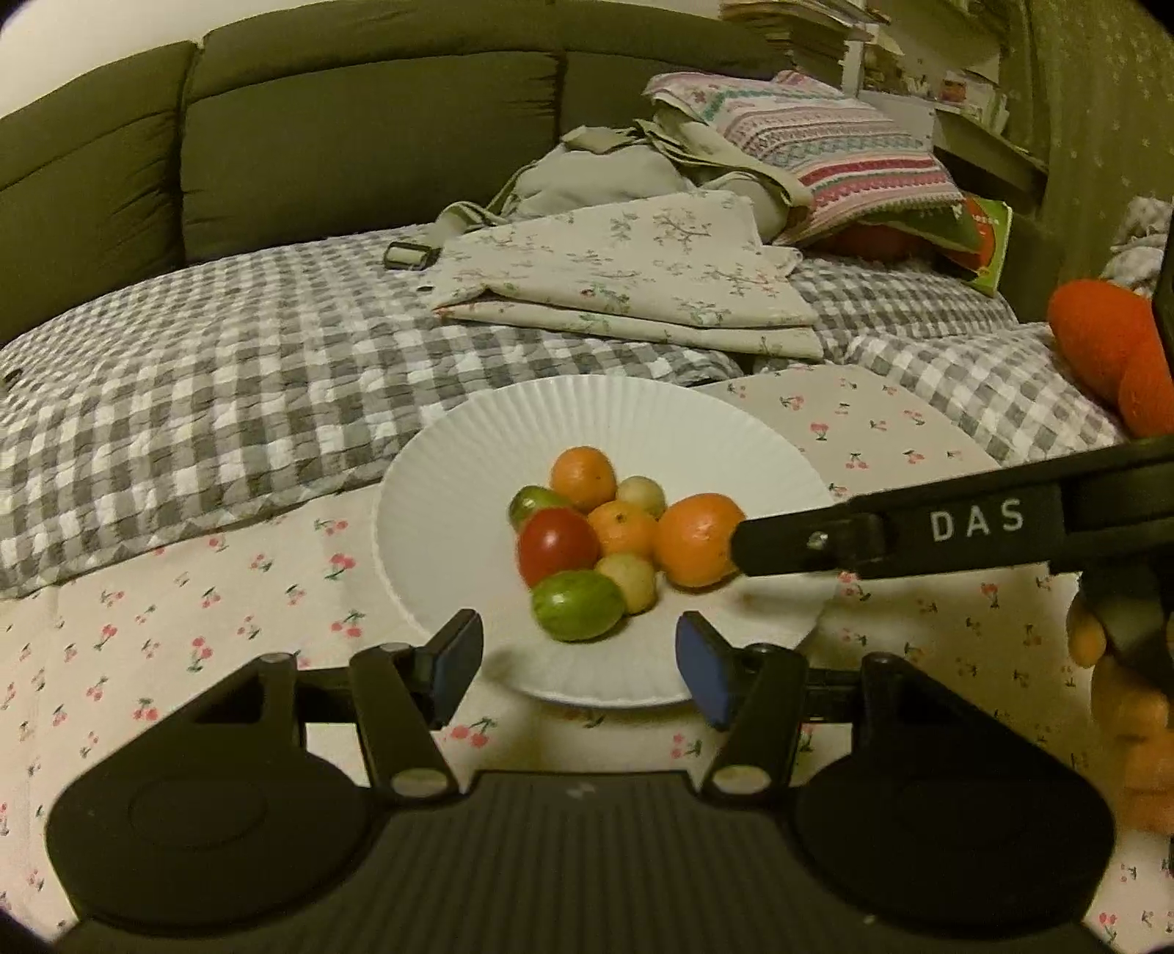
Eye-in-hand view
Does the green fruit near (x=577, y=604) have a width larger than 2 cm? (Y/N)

Y

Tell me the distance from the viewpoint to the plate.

24.5 cm

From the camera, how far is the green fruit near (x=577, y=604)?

19.6 cm

